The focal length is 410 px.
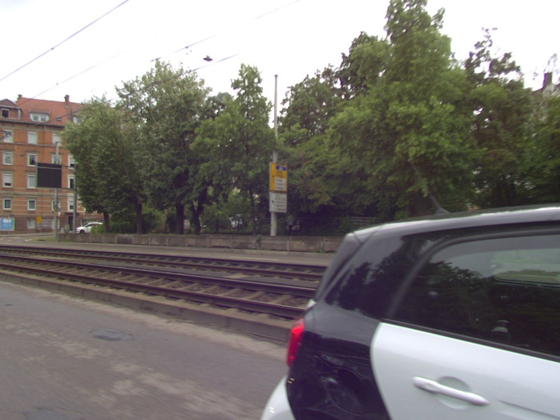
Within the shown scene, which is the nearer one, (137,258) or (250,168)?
(137,258)

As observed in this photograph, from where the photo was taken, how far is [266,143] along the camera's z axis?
84.0 ft

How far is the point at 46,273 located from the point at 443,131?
1667 centimetres

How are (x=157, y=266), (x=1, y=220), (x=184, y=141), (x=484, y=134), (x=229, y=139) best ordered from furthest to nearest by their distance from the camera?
1. (x=1, y=220)
2. (x=184, y=141)
3. (x=229, y=139)
4. (x=484, y=134)
5. (x=157, y=266)

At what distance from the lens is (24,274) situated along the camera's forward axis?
31.7 ft

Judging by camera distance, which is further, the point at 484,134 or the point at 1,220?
the point at 1,220

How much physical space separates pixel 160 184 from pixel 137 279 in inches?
741

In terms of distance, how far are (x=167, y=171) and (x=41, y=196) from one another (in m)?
45.4

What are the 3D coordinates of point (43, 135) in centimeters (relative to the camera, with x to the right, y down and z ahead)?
(-3722, -1141, 6207)

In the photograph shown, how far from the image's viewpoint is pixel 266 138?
25.5 metres

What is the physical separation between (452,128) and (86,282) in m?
17.0

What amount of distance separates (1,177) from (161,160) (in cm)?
4497

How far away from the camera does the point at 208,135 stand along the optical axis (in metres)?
26.1

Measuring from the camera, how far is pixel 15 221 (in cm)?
6008

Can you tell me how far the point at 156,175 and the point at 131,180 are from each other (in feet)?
26.3

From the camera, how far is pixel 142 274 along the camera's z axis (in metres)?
10.8

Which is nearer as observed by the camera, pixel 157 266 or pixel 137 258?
pixel 157 266

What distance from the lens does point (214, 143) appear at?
81.5 feet

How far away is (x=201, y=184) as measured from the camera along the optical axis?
27289mm

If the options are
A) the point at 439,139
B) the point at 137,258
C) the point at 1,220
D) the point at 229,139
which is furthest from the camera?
the point at 1,220

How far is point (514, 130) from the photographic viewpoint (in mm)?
21622

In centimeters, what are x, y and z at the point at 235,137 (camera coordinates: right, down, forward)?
(-292, -454, 2633)

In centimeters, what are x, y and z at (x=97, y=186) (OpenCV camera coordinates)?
(-1769, -220, 3853)
